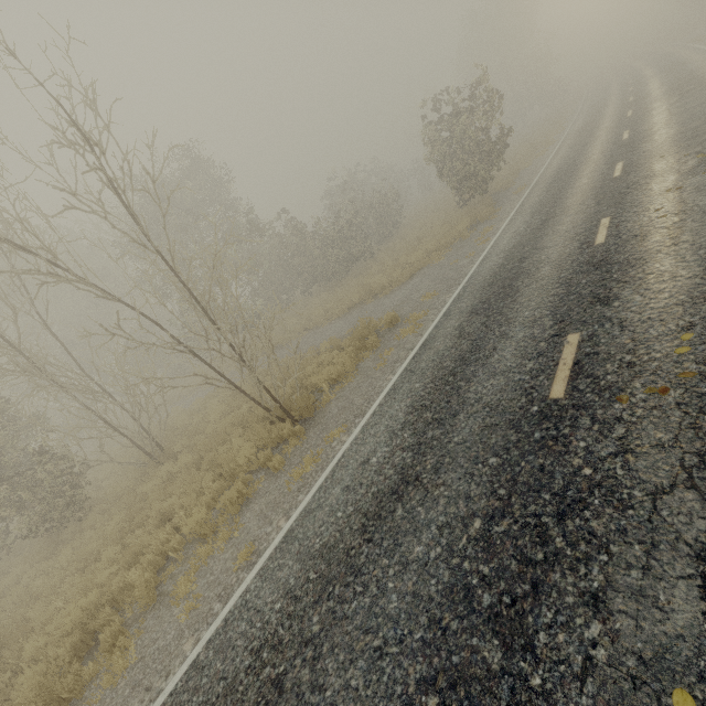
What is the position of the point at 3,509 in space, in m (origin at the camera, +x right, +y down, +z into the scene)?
(-10.42, 4.66, 10.53)

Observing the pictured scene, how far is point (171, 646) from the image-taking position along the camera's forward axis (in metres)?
5.23

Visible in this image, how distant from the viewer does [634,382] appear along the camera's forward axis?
4.23 meters

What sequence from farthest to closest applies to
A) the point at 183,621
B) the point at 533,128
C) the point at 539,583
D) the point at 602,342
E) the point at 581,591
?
the point at 533,128, the point at 183,621, the point at 602,342, the point at 539,583, the point at 581,591

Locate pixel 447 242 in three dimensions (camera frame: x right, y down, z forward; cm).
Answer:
(442, -519, 1653)

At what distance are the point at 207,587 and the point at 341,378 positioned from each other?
5.76 m

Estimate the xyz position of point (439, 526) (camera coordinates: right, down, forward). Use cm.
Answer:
(100, 200, 407)

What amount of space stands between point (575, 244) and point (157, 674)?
11.2 metres

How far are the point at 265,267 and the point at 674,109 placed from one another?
20.9 meters

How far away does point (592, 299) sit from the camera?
20.0 feet

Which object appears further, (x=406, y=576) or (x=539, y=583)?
(x=406, y=576)

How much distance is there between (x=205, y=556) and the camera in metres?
6.56

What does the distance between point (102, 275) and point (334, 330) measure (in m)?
19.6

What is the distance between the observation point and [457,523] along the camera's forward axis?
3.98 m

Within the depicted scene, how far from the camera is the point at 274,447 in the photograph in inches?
353

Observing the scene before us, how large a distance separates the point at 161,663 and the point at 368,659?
3.74 metres

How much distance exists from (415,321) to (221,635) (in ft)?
26.6

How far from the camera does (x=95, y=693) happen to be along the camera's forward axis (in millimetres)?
5312

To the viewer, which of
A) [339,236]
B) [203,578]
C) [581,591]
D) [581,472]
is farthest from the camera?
[339,236]

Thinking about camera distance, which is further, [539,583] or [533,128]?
[533,128]

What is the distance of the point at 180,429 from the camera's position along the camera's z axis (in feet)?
47.3

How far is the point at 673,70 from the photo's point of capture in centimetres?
2075

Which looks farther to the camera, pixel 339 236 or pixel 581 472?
pixel 339 236
